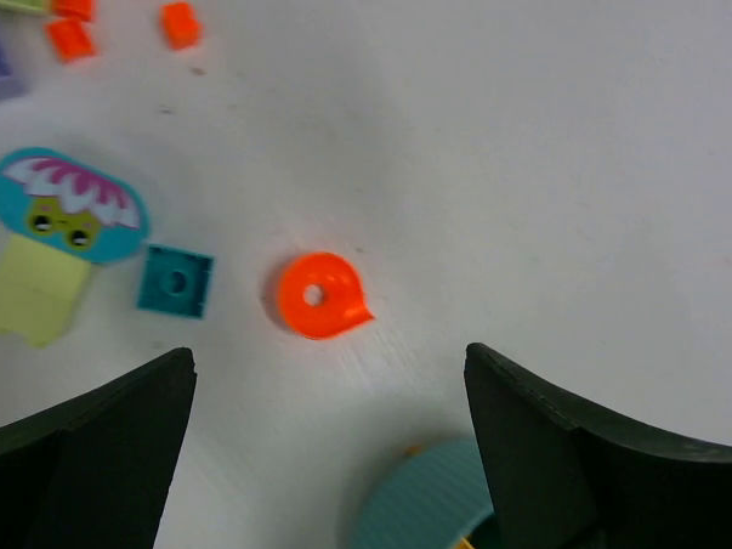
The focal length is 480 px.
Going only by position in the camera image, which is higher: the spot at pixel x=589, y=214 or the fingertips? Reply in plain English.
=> In the camera image, the spot at pixel x=589, y=214 appears higher than the fingertips.
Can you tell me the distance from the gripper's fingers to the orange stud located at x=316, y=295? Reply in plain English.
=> The gap between the jaw tips and the orange stud located at x=316, y=295 is about 4.8 inches.
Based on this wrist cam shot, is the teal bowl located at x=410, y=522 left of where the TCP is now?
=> no
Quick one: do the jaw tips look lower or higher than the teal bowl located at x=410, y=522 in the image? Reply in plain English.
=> The jaw tips are higher in the image.
